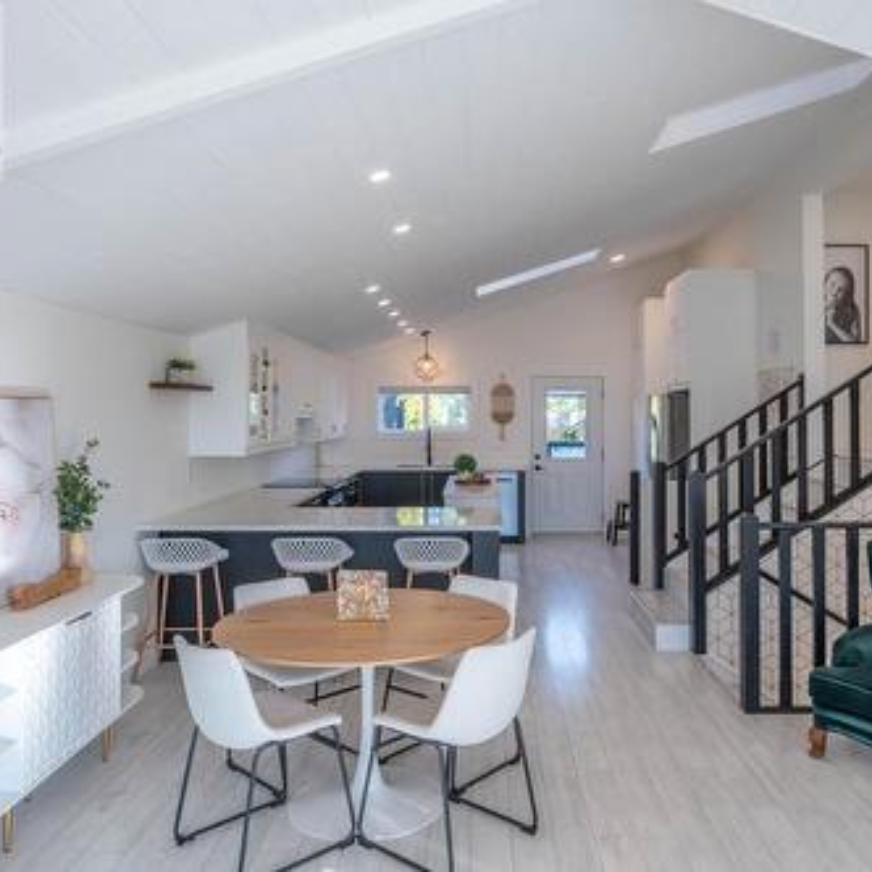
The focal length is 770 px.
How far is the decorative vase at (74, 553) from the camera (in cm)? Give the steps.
Endpoints: (75, 532), (75, 569)
Physical span ≈ 17.1 cm
Apparent span = 569 - 532 = 37 px
Depth = focal length · physical span / apparent span = 770 · 17.1 / 37 = 355.9 cm
